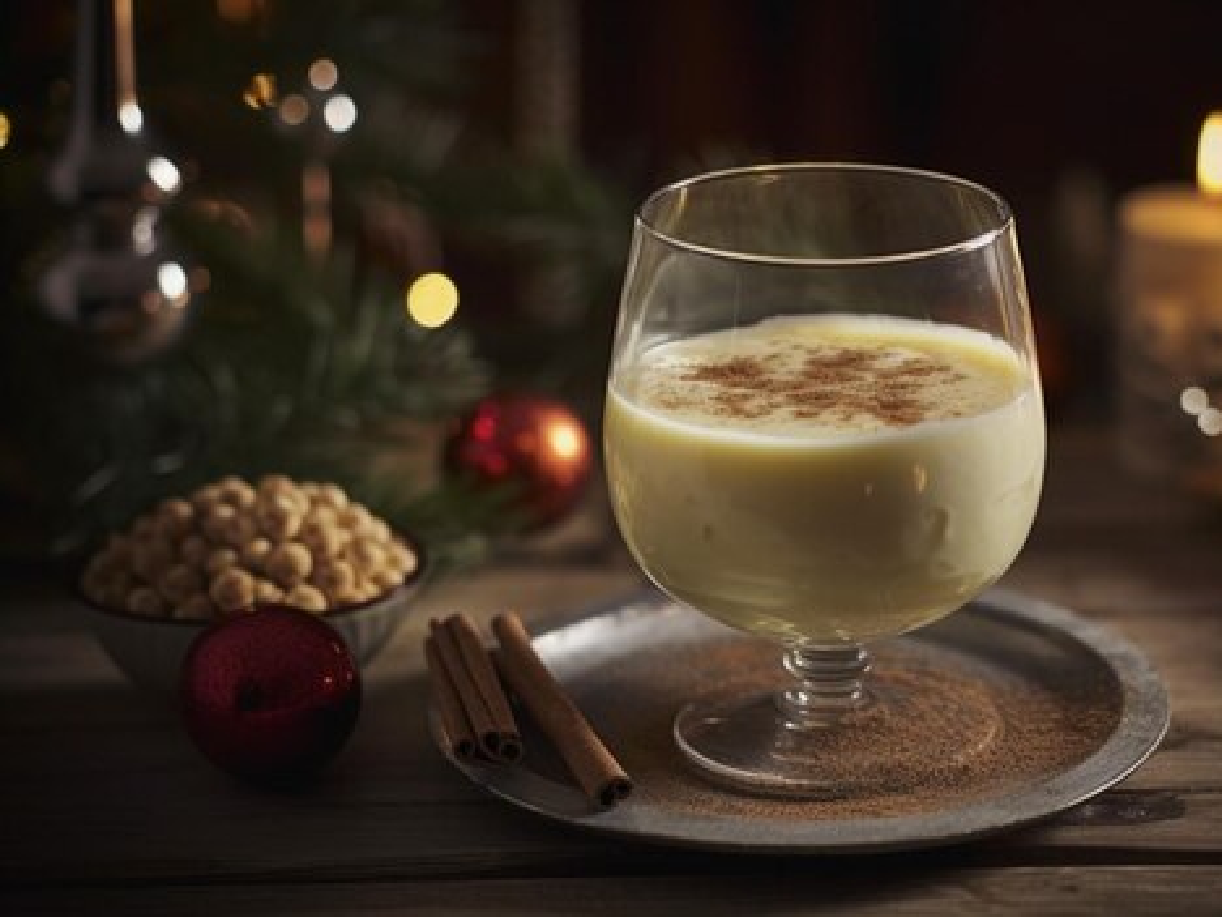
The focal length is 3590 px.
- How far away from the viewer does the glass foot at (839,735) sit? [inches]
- Its depth is about 39.3 in.
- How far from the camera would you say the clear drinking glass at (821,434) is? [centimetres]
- The depth is 94.3 cm.
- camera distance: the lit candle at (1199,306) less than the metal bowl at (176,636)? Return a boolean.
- false
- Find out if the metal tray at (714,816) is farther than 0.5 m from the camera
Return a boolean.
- true
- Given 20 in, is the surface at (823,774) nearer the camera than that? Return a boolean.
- false
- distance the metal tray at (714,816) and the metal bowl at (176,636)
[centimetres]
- They're about 17.5 cm apart.
